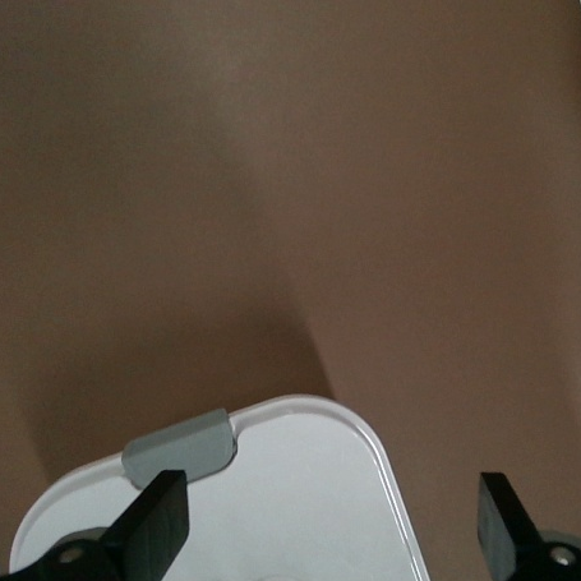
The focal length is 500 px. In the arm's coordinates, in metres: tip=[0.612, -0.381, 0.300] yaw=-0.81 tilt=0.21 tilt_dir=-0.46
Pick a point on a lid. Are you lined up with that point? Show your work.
Lid: at (304, 511)
Where the gripper would land: (302, 407)
Error right in the image ≈ 0.000 m
Error up in the image ≈ -0.066 m
Image right, in the arm's axes = (cos(yaw), sin(yaw)) = (cos(-0.81), sin(-0.81)) = (0.689, -0.724)
Image up, in the arm's axes = (-sin(yaw), cos(yaw)) = (0.724, 0.689)
Move = error right × image right + error up × image up = 0.000 × (0.689, -0.724) + (-0.066) × (0.724, 0.689) = (-0.048, -0.045) m
New position = tip + move = (0.612, -0.381) + (-0.048, -0.045) = (0.564, -0.426) m
Length of the move = √((-0.048)² + (-0.045)²) = 0.066 m
Lined up (within 0.02 m)? 0.066 ≥ 0.02, so no
